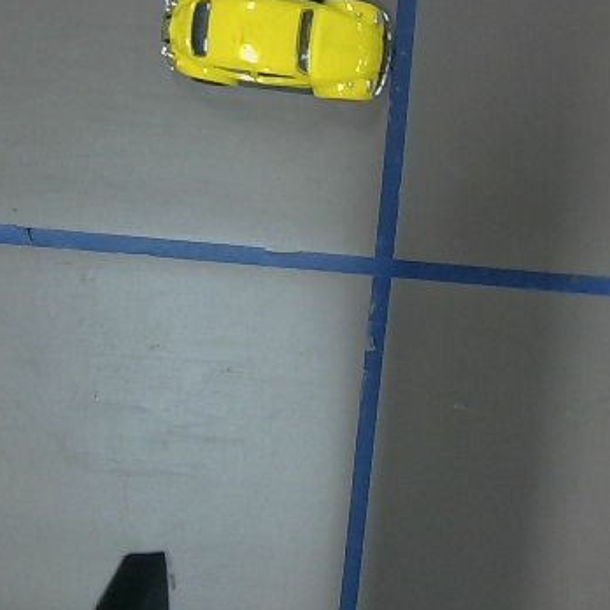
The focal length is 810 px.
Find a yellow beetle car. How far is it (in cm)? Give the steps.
Position in the image: (226, 34)
Opposite edges: (164, 28), (390, 54)
Apparent size = sqrt((390 - 164)^2 + (54 - 28)^2) = 227 px
Real size ≈ 11.2 cm
Depth = focal length * real size / apparent size = 810 * 11.2 / 227 = 40.0 cm
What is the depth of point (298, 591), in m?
0.47
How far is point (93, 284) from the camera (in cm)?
44.2
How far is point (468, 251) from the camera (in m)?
0.44
